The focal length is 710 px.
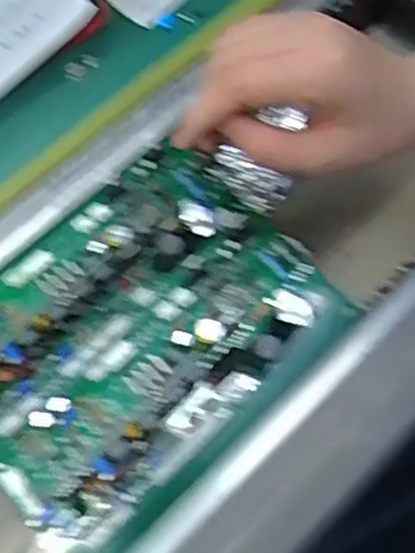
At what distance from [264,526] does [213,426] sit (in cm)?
4.4

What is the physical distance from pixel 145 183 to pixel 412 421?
0.544 feet

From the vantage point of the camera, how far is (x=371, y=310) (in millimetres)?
374

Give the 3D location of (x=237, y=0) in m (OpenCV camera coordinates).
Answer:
(0.018, -0.161, 0.405)

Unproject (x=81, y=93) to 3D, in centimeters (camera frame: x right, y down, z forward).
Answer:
(-6.9, -10.1, 38.2)

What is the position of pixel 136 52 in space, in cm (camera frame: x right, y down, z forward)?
(-4.0, -12.7, 39.3)

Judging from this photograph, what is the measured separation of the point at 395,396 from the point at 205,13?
0.739 feet

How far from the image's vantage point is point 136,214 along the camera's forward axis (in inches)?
14.54

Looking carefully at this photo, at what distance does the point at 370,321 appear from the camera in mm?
369

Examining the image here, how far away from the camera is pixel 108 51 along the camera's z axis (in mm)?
390

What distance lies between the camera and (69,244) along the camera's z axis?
365 mm

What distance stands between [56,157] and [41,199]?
0.91 inches

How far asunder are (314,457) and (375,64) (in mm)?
173

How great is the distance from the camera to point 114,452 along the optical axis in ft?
1.005

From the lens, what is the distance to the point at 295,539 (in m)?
0.338

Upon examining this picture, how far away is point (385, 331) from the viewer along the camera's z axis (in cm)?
36.5

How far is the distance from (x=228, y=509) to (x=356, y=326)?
0.105m

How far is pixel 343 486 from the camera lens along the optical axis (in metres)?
0.346
